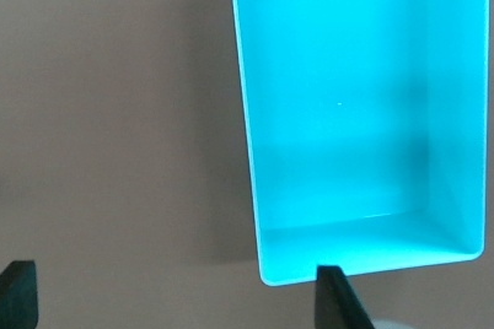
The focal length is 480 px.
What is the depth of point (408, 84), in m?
0.567
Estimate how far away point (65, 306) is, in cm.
60.9
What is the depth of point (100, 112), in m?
0.557
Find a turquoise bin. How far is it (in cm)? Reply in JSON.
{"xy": [363, 55], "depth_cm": 55.6}
